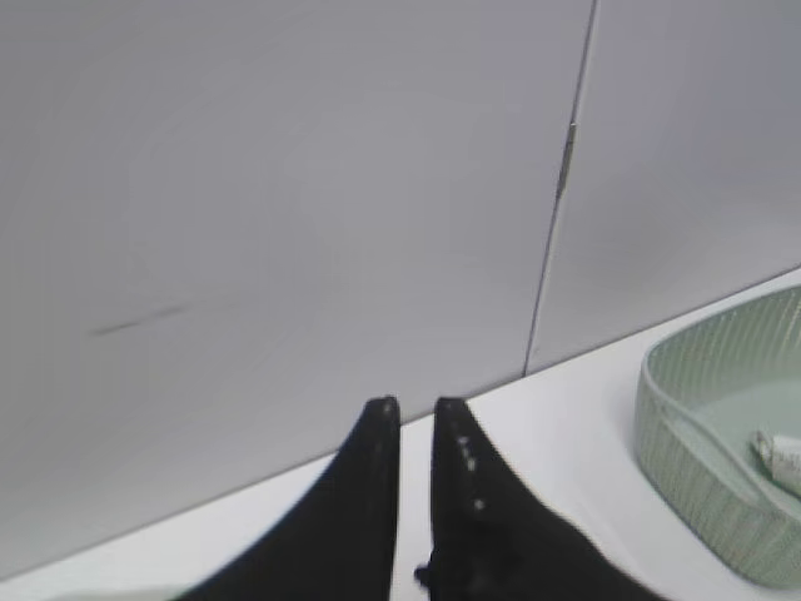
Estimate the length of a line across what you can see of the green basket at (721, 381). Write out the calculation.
Actual span ≈ 15.3 cm
Opposite edges: (717, 314), (717, 555)
Span in the image = 555 − 314 = 241 px
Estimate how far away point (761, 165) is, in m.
0.468
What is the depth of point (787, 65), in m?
0.409
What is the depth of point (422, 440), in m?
0.447
